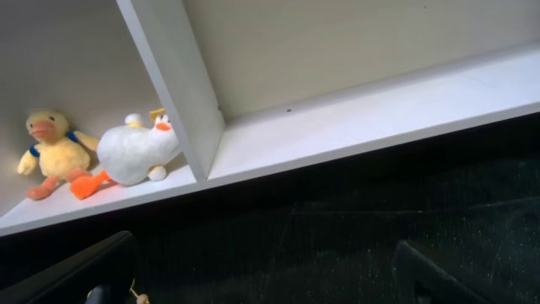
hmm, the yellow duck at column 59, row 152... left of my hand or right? left
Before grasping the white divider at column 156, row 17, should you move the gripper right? no
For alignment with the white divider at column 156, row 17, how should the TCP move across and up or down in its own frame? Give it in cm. left by 12.4 centimetres, up by 6.4 centimetres
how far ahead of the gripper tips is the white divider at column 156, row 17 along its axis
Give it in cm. ~25.0 centimetres
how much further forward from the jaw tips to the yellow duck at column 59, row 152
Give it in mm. ~285 millimetres
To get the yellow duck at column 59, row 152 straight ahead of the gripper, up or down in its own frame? down
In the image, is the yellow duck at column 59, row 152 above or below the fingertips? above
